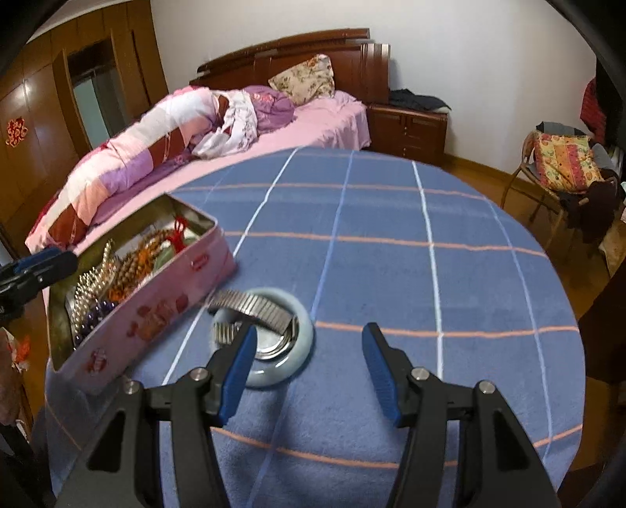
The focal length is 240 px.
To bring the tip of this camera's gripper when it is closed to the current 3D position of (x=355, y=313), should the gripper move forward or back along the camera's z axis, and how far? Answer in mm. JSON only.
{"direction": "forward", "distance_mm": 37}

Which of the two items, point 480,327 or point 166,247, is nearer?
point 480,327

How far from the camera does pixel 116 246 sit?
229 millimetres

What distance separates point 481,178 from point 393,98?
0.902 m

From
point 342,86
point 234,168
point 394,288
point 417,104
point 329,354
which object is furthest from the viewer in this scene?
point 342,86

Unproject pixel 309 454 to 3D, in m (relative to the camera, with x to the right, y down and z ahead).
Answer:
(0.002, 0.106, 0.105)

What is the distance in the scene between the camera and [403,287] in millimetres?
174

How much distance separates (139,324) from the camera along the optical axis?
0.148 m

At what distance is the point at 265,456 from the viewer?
106 millimetres

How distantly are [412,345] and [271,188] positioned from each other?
240 mm

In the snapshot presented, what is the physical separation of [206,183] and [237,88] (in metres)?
2.008

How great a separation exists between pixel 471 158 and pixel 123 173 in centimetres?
222.9

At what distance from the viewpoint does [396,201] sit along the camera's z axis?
0.800ft

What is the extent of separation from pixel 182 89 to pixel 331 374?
3.901 feet

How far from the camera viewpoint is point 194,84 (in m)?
1.790

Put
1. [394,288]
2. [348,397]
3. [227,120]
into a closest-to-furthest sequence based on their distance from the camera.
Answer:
[348,397]
[394,288]
[227,120]

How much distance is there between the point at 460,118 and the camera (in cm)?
126.8

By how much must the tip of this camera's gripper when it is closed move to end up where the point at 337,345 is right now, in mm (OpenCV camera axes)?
(20, 15, 23)

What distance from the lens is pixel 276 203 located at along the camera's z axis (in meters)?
0.270

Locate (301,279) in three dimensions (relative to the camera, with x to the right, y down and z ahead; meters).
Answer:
(-0.003, 0.010, 0.194)

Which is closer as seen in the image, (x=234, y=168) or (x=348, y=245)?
(x=348, y=245)

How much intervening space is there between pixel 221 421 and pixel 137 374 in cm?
14.3

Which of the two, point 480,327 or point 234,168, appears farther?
point 234,168

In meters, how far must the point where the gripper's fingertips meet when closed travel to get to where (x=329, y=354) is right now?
0.032

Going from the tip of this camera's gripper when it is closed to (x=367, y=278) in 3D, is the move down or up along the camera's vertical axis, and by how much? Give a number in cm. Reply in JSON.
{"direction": "up", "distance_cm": 2.8}

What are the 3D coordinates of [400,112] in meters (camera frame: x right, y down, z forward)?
(0.595, -0.966, 1.187)

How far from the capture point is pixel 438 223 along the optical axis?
21.2 cm
